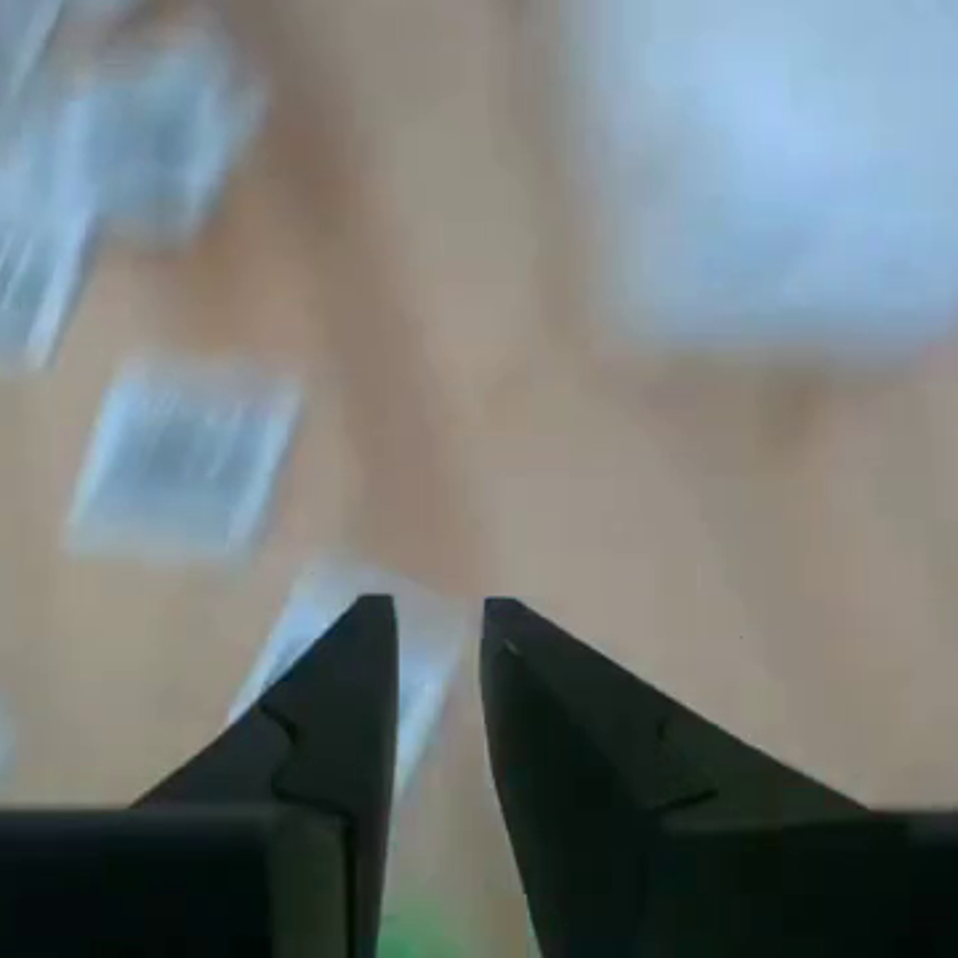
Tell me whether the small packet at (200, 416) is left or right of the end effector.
left
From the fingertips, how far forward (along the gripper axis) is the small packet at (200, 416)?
15.1 centimetres
